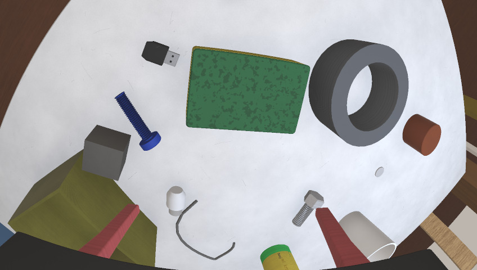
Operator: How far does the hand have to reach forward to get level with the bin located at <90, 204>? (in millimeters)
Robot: 67 millimeters
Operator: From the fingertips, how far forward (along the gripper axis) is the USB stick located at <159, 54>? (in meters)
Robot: 0.11 meters
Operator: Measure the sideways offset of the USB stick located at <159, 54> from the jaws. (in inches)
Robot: 3 inches to the left
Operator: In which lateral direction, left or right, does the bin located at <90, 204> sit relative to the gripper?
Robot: Left
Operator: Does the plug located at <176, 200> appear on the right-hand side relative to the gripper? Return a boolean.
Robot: False
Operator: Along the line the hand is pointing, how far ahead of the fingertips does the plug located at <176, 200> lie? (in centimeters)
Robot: 13 centimeters
